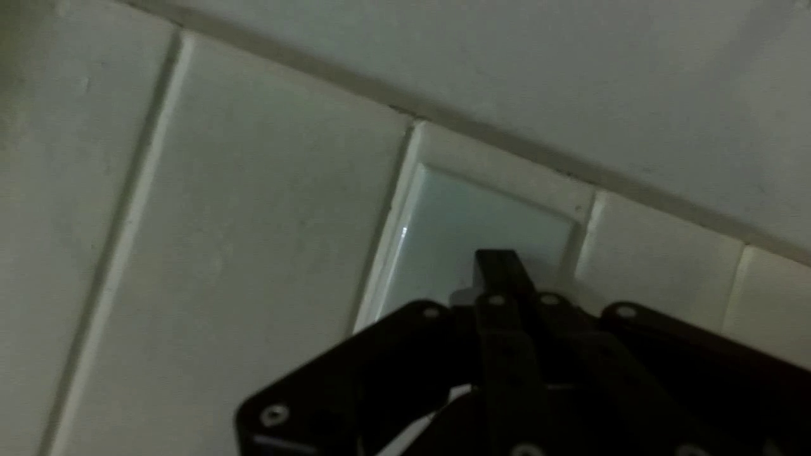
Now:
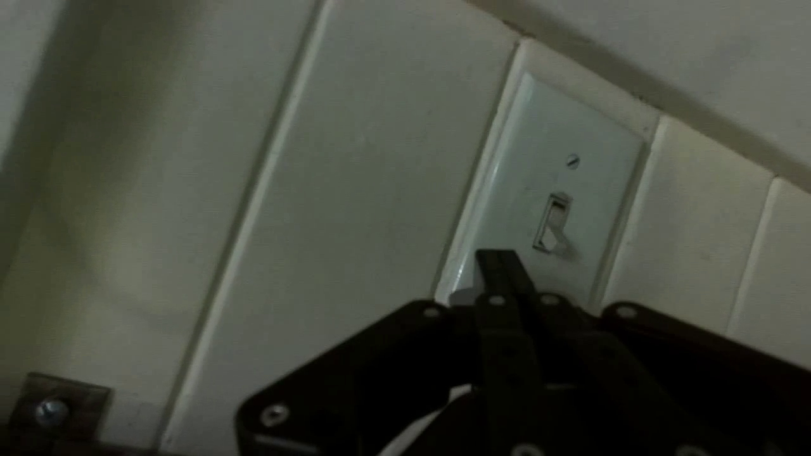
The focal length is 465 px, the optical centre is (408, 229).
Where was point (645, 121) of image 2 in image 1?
[578, 198]
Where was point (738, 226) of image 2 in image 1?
[702, 305]
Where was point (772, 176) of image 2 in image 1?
[742, 244]
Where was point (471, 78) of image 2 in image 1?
[354, 174]
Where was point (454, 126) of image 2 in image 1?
[337, 231]
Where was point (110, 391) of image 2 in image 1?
out of view
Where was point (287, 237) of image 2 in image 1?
[137, 380]
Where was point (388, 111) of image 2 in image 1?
[252, 224]
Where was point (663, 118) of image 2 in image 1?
[599, 193]
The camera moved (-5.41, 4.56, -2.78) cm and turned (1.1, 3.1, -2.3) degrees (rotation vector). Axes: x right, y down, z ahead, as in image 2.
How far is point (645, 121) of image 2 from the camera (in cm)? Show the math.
Same point in image 1: (578, 198)
Lens distortion: small
Without the rotation = (578, 198) rotated by (-1.1, -3.1, 2.3) degrees = (551, 214)
Shift in x = 551 - 645 = -94 px
Pixels from centre = 551 - 408 = 143 px
Depth = (focal length * move right - pixels from centre * move ahead) / shift = (465 * (-5.41) - 143 * (-2.78)) / (-94) = (-2515.65 - (-397.54)) / (-94) = -2118.11 / (-94) = 22.5 cm
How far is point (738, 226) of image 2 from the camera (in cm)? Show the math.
Same point in image 1: (702, 305)
Lens distortion: small
Without the rotation = (702, 305) rotated by (-1.1, -3.1, 2.3) degrees = (666, 323)
Shift in y = 323 - 226 = 97 px
Pixels from centre = 323 - 229 = 94 px
Depth = (focal length * move down - pixels from centre * move ahead) / shift = (465 * 4.56 - 94 * (-2.78)) / 97 = (2120.4 - (-261.32)) / 97 = 2381.72 / 97 = 24.6 cm
